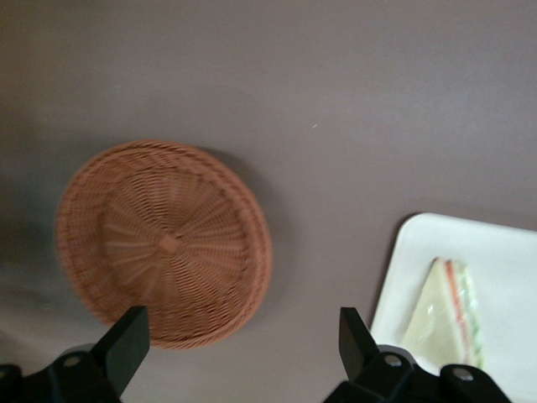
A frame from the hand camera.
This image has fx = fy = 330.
Depth-wise, along the approach, the basket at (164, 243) lies in front of the fingers by 29.8 cm.
For a straight-on approach to the sandwich, shift the end effector 27.0 cm right and 15.3 cm down.
Taken left-right from the claw, the basket is located 13.9 cm left.
With respect to the fingers, the tray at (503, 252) is located on the right.
